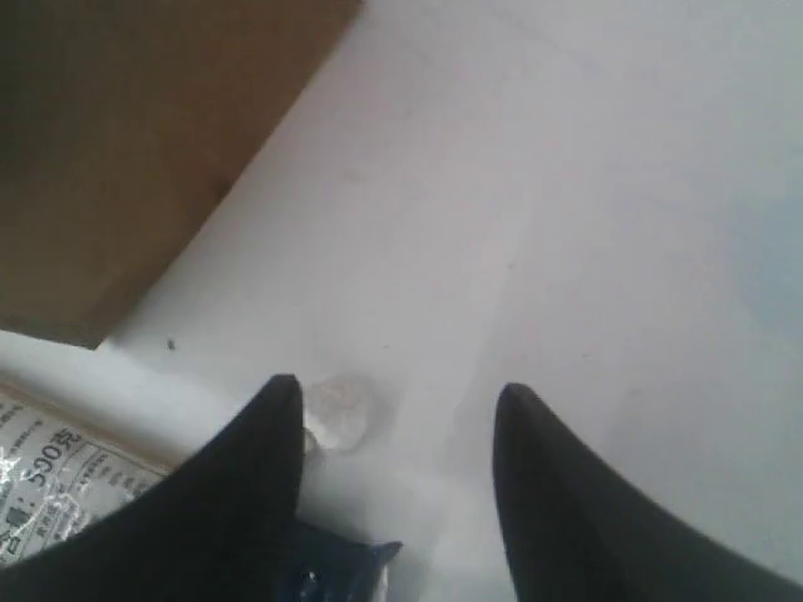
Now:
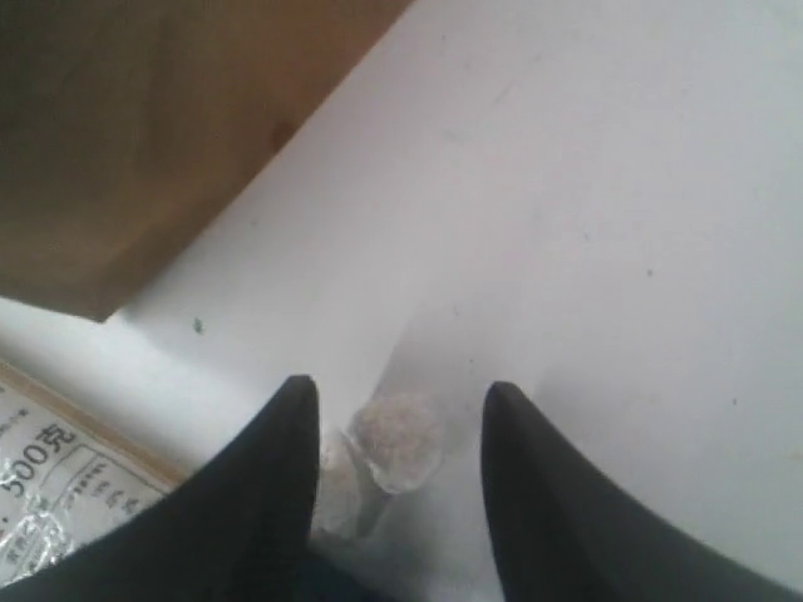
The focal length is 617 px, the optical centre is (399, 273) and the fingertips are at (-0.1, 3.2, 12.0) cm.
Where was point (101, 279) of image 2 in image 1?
[90, 313]
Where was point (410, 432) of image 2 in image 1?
[342, 405]
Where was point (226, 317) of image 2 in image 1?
[195, 337]
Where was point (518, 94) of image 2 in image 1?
[406, 143]
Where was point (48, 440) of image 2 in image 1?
[60, 441]
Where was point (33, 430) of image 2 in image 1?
[48, 435]
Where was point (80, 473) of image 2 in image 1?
[88, 463]
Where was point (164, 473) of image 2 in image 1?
[154, 458]
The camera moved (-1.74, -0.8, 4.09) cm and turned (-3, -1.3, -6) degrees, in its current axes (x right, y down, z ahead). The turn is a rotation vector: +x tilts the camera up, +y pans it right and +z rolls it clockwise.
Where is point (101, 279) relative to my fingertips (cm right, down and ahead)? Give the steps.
In image 1: (90, 313)
Lens distortion: small
Corrected for the turn = (90, 313) rotated by (3, 1.3, 6) degrees = (107, 249)
Parallax in y = 249 - 279 = -30 px
Pixels from centre = 249 - 273 = -24 px
Depth = (focal length * move down - pixels from centre * move ahead) / parallax = (617 * (-0.8) - (-24) * 4.09) / (-30) = (-493.6 - (-98.16)) / (-30) = -395.44 / (-30) = 13.2 cm
Right of the camera = (x - centre x) * depth / focal length = (101 - 399) * 13.2 / 617 = -6.4 cm
Down from the camera = (y - centre y) * depth / focal length = (279 - 273) * 13.2 / 617 = 0.1 cm
From the fingertips = (right, down, depth) - fingertips = (-6.4, 0.1, 13.2) - (-0.1, 3.2, 12.0) = (-6.3, -3.1, 1.2) cm
Would the fingertips close on that exact spot? no
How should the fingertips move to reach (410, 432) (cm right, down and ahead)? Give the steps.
In image 1: (342, 405)
Lens distortion: small
Corrected for the turn = (342, 405) rotated by (3, 1.3, 6) degrees = (345, 366)
Parallax in y = 366 - 432 = -66 px
Pixels from centre = 366 - 273 = 93 px
Depth = (focal length * move down - pixels from centre * move ahead) / parallax = (617 * (-0.8) - 93 * 4.09) / (-66) = (-493.6 - 380.37) / (-66) = -873.97 / (-66) = 13.2 cm
Right of the camera = (x - centre x) * depth / focal length = (410 - 399) * 13.2 / 617 = 0.2 cm
Down from the camera = (y - centre y) * depth / focal length = (432 - 273) * 13.2 / 617 = 3.4 cm
From the fingertips = (right, down, depth) - fingertips = (0.2, 3.4, 13.2) - (-0.1, 3.2, 12.0) = (0.3, 0.2, 1.2) cm
Would the fingertips close on that exact spot? maybe
